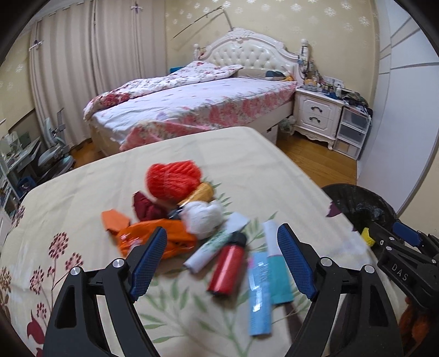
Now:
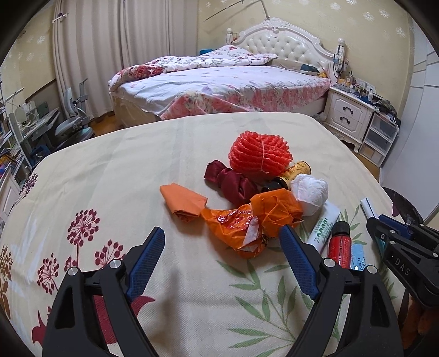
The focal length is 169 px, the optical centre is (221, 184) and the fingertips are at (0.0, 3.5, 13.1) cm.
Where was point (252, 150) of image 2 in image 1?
[156, 181]
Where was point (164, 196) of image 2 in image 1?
[103, 219]
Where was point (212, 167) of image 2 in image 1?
[136, 196]
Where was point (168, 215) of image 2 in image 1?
[107, 233]
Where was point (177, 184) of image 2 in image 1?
[114, 210]
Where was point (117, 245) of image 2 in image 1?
[78, 255]
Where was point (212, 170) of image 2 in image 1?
[136, 199]
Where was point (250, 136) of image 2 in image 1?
[155, 168]
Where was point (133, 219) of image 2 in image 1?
[88, 237]
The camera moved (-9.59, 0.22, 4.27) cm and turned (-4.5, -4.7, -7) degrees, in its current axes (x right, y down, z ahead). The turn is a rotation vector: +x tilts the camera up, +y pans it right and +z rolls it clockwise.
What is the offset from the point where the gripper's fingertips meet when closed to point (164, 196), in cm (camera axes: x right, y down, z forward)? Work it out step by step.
Match in image 1: (103, 219)
Lens distortion: too large to triangulate
Depth ≈ 16.1 cm
Right of the camera ≈ -5.8 cm
Down from the camera ≈ 1.2 cm
Offset = (right, down, depth) − fingertips = (-5.8, 1.2, 16.1) − (0.0, 3.5, 13.1) = (-5.8, -2.3, 3.0) cm
Is that point where the fingertips would close? no
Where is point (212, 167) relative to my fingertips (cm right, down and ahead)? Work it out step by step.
Match in image 1: (136, 196)
Lens distortion: too large to triangulate
Depth ≈ 19.2 cm
Right of the camera = (x − centre x) × depth / focal length = (212 − 221) × 19.2 / 169 = -1.0 cm
Down from the camera = (y − centre y) × depth / focal length = (167 − 184) × 19.2 / 169 = -1.9 cm
Offset = (right, down, depth) − fingertips = (-1.0, -1.9, 19.2) − (0.0, 3.5, 13.1) = (-1.0, -5.4, 6.1) cm
Is that point where the fingertips would close? no
